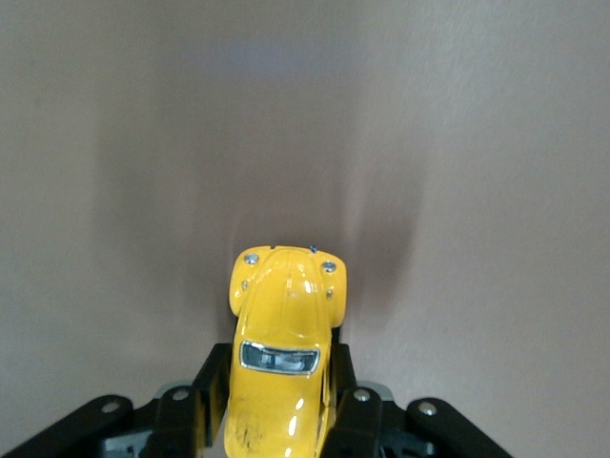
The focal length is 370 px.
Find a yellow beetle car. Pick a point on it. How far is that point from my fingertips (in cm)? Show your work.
Where the fingertips would meet: pixel (283, 364), depth ~ 16.4 cm
Yellow beetle car: pixel (289, 290), depth ~ 14.2 cm
Ahead = object depth - fingertip depth = 14.2 - 16.4 = -2.2 cm
Right of the fingertips ~ 0.4 cm
Down from the fingertips ~ -3.7 cm
Total distance = sqrt(ahead**2 + right**2 + down**2) = sqrt((-2.2)**2 + 0.4**2 + (-3.7)**2) = 4.3 cm
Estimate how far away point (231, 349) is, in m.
0.16
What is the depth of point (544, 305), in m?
0.16
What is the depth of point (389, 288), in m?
0.16
